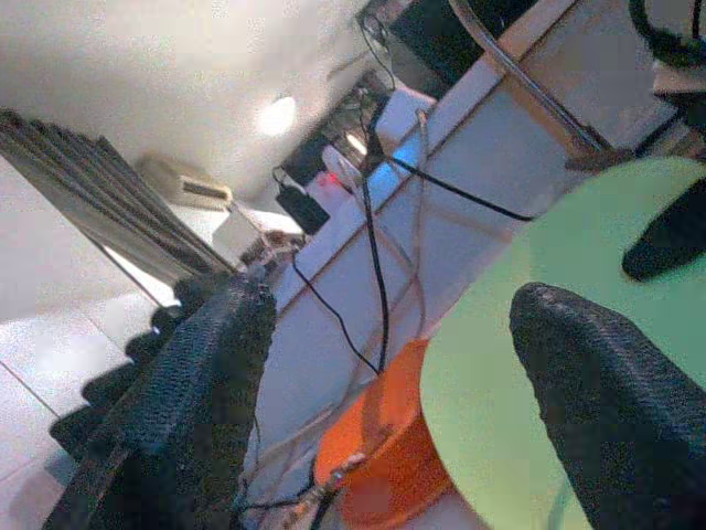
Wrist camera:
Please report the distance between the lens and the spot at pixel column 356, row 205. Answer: Roughly 58.9 centimetres
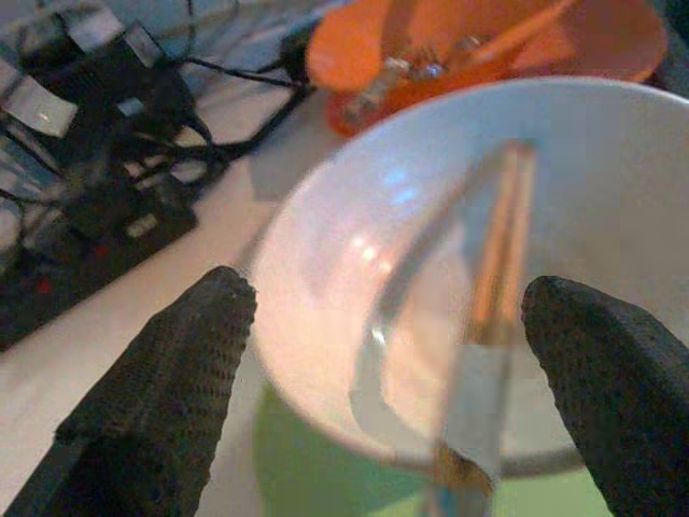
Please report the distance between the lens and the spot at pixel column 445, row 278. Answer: Roughly 19.3 centimetres
